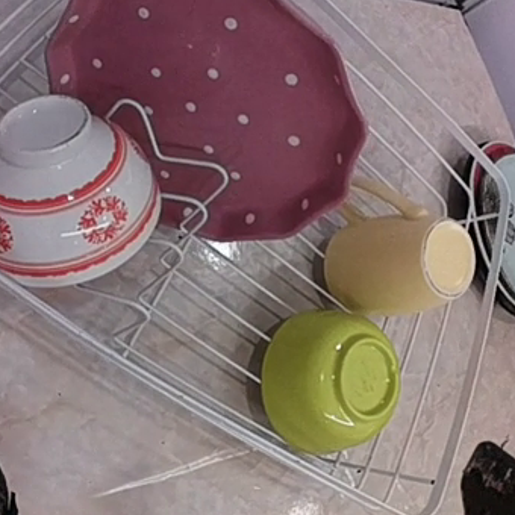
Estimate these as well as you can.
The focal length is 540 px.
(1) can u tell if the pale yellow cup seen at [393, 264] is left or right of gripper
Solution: Right, that's it.
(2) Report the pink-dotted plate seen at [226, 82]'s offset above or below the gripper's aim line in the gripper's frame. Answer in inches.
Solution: In the end effector's frame, the vertical correction needed to align with the pink-dotted plate seen at [226, 82] is 1.1 inches up.
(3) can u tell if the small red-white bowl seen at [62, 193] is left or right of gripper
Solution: Left, that's it.
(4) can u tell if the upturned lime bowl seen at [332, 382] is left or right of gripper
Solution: Right, that's it.
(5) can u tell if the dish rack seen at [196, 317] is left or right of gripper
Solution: Left, that's it.
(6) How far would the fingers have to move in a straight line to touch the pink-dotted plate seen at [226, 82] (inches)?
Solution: About 9.2 inches from the pink-dotted plate seen at [226, 82].
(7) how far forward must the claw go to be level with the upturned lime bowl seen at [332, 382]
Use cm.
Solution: Around 19.3 centimeters forward.
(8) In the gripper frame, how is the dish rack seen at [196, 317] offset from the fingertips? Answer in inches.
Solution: The fingertips will meet the dish rack seen at [196, 317] after a gripper-frame move of 0.9 inches left, 5.7 inches down and 9.9 inches forward.
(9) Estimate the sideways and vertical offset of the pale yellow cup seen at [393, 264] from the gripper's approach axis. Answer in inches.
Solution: The in-plane displacement from the gripper axis to the pale yellow cup seen at [393, 264] amounts to 4.6 inches right and 4.0 inches down.
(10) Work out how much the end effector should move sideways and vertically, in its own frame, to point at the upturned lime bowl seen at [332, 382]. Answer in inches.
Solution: The in-plane displacement from the gripper axis to the upturned lime bowl seen at [332, 382] amounts to 2.7 inches right and 6.2 inches down.
